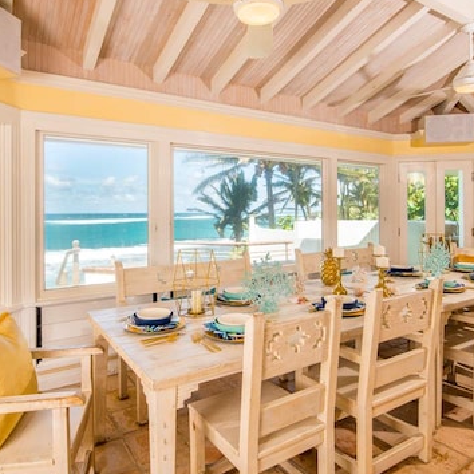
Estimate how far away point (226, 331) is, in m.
1.67
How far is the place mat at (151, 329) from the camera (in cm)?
177.6
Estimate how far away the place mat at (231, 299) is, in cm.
219.6
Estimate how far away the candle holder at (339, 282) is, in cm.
235.6
